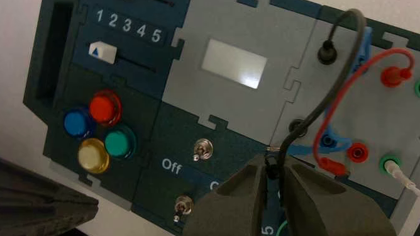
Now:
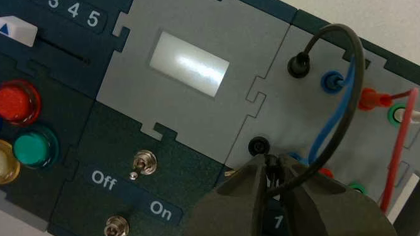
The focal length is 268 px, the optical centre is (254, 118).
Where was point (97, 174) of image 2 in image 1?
[166, 161]
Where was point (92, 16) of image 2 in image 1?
[155, 33]
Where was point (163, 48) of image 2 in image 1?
[212, 52]
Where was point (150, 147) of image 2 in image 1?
[207, 136]
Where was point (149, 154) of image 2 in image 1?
[206, 141]
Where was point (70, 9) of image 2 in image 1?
[138, 31]
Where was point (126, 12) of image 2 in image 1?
[181, 27]
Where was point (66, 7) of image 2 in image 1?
[136, 30]
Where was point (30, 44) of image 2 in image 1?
[112, 61]
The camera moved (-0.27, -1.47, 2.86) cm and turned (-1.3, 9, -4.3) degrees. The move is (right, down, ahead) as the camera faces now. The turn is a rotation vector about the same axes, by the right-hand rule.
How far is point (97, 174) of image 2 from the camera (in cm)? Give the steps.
Same point in image 1: (166, 161)
Lens distortion: small
Without the rotation = (166, 161) rotated by (1.3, -9, 4.3) degrees = (114, 149)
Shift in y = 149 - 174 = -25 px
Pixels from centre = 149 - 118 = 31 px
Depth = (focal length * move down - pixels from centre * move ahead) / shift = (268 * (-1.47) - 31 * 2.86) / (-25) = (-393.96 - 88.66) / (-25) = -482.62 / (-25) = 19.3 cm
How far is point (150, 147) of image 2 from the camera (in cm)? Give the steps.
Same point in image 1: (207, 136)
Lens distortion: small
Without the rotation = (207, 136) rotated by (1.3, -9, 4.3) degrees = (161, 125)
Shift in y = 125 - 147 = -22 px
Pixels from centre = 125 - 118 = 7 px
Depth = (focal length * move down - pixels from centre * move ahead) / shift = (268 * (-1.47) - 7 * 2.86) / (-22) = (-393.96 - 20.02) / (-22) = -413.98 / (-22) = 18.8 cm
